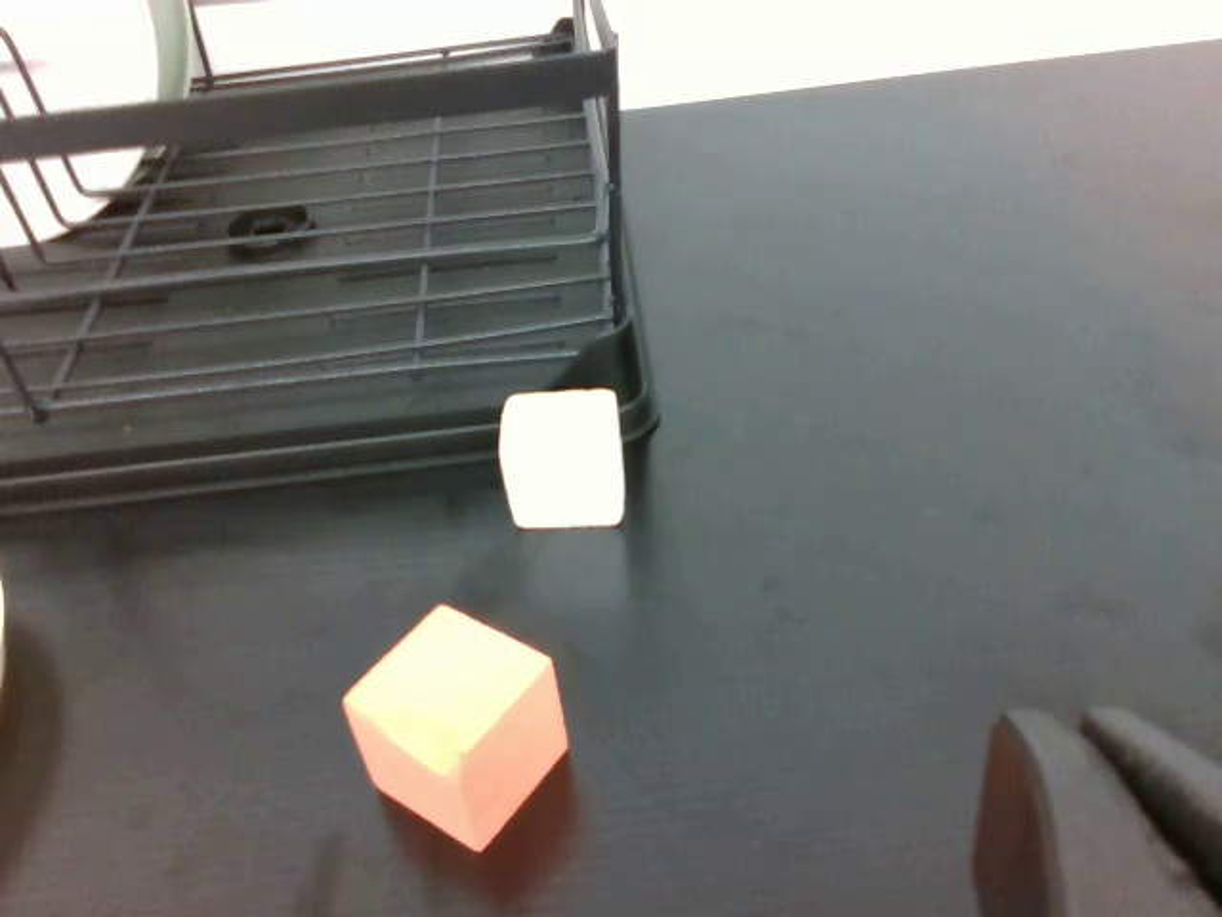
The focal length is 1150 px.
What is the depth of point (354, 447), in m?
0.393
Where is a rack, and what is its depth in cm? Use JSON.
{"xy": [316, 295], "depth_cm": 46.1}
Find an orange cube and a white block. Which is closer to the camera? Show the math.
Orange cube: pixel (455, 717), depth ≈ 27.0 cm
White block: pixel (562, 449), depth ≈ 35.3 cm
Comparison: 27.0 < 35.3
Answer: orange cube
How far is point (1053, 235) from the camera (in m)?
0.476
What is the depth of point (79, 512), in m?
0.394
